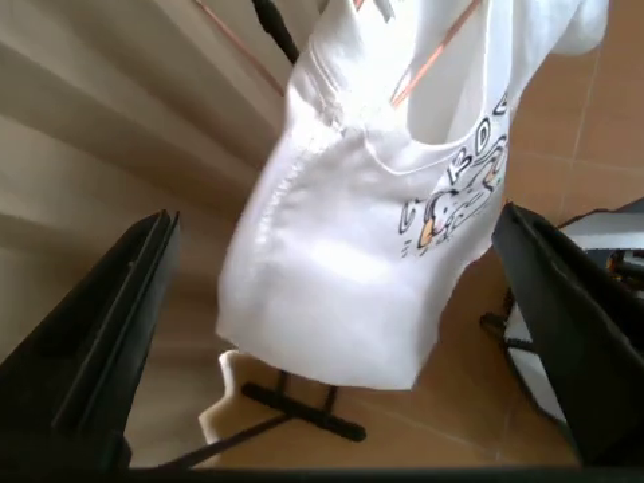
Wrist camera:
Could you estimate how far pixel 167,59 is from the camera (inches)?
About 30.3 inches.
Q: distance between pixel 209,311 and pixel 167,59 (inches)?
About 25.6 inches.
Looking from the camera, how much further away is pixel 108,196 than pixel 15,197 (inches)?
About 6.3 inches.
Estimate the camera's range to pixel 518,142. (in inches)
About 51.2 inches.
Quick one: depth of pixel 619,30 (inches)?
About 49.7 inches.
